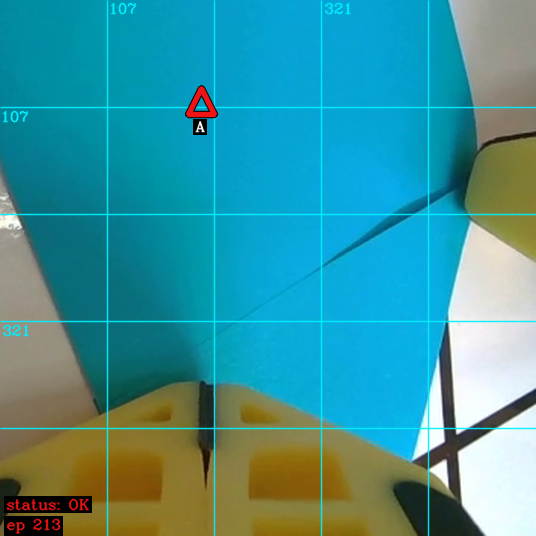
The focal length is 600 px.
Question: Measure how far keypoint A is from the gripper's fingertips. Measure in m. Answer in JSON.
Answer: {"value_m": 0.049}

